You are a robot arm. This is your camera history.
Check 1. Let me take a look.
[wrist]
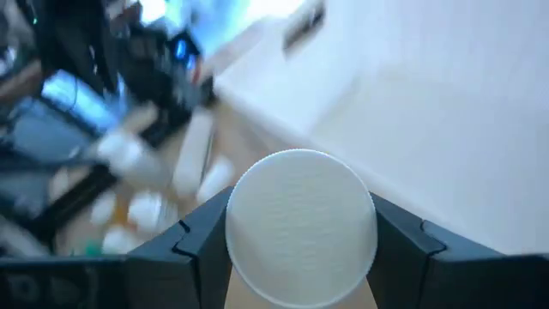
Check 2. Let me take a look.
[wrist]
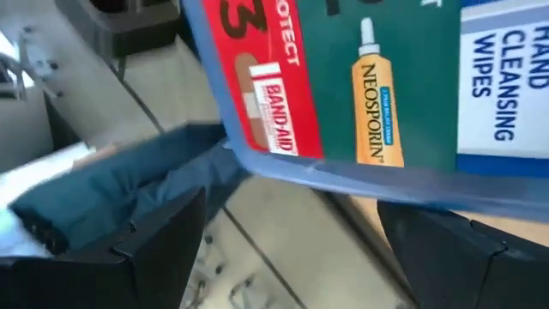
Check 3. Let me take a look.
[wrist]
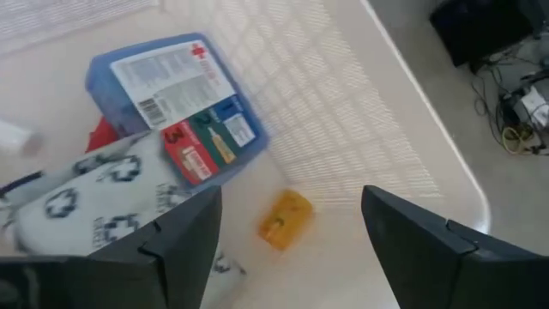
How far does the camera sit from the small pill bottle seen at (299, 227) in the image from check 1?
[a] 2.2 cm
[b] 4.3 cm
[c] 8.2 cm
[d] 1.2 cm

c

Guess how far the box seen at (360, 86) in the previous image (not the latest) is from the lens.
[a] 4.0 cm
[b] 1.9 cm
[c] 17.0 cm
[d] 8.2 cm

d

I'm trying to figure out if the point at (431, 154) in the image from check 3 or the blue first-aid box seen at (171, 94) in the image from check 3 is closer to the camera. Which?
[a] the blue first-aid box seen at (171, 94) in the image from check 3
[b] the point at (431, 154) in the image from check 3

b

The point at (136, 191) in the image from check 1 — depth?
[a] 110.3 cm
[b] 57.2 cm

b

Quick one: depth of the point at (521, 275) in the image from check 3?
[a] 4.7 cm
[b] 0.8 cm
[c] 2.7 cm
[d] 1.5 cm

a

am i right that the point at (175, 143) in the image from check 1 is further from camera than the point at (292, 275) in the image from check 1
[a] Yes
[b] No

a

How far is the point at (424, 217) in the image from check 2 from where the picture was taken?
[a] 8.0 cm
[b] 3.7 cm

a

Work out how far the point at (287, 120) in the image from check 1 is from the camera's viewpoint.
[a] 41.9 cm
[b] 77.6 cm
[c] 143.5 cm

a

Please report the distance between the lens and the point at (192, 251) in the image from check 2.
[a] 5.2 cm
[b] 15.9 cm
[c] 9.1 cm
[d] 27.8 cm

c

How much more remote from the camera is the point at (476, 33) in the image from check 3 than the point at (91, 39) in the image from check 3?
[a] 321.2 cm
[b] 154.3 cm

b

